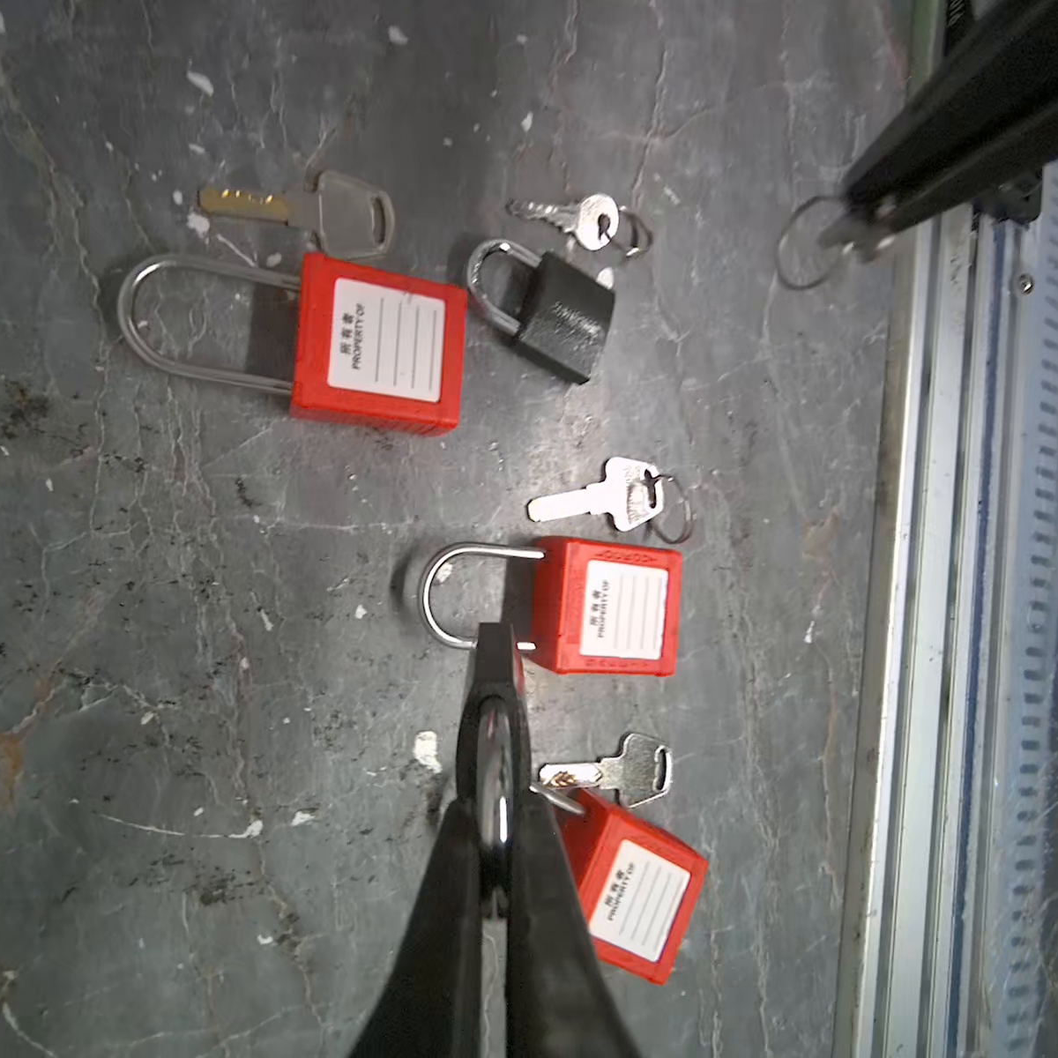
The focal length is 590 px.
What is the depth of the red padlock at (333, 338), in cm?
15.2
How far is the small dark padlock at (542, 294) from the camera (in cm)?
18.6
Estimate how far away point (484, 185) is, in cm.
19.5
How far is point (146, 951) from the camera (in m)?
0.151
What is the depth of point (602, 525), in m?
0.208
